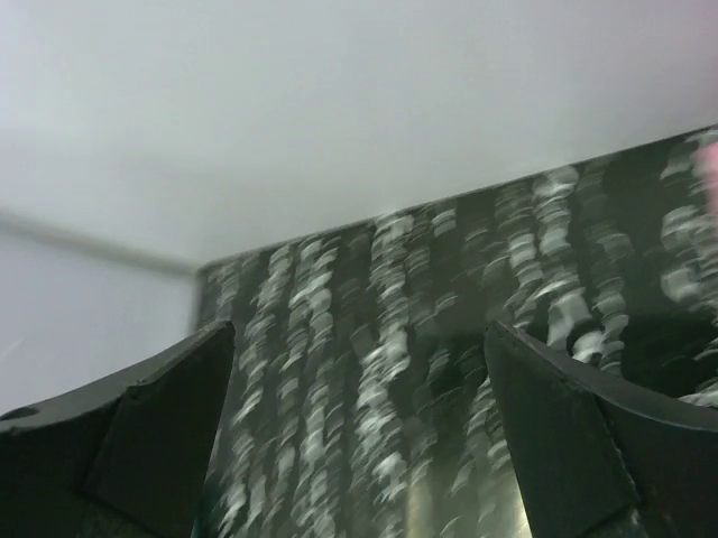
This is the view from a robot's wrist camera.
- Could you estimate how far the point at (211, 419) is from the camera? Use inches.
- I'd say 5.0 inches.
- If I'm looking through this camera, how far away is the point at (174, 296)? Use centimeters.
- 90.5 centimeters or so.
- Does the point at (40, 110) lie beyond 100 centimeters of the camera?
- no
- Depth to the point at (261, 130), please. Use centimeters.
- 43.1 centimeters, roughly.
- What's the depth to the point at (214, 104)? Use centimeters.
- Depth: 39.5 centimeters.
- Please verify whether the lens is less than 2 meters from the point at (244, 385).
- yes
